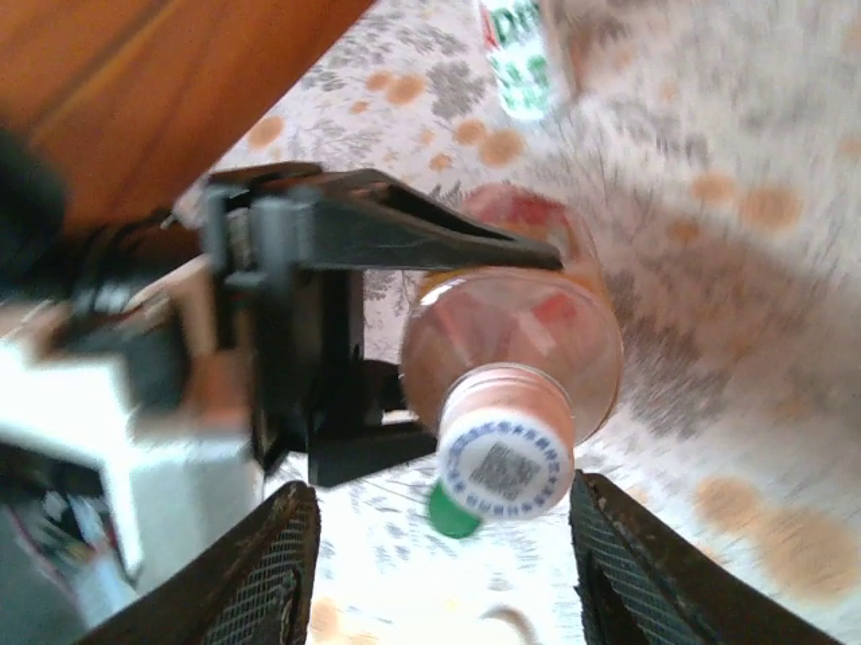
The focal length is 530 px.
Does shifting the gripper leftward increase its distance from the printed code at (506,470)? yes
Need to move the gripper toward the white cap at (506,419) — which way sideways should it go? right
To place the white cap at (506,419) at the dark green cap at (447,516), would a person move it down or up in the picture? down
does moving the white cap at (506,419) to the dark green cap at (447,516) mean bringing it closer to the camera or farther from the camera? farther
